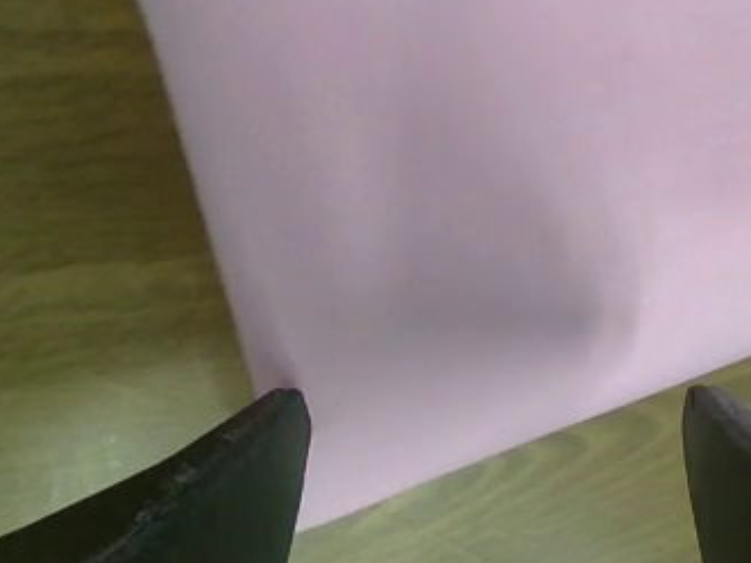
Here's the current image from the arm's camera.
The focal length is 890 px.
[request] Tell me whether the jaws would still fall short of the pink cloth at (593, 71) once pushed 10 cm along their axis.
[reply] no
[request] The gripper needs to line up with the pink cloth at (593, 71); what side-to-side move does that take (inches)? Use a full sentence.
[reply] The horizontal offset in the image from the tool tip to the pink cloth at (593, 71) is 0.7 in to the right.
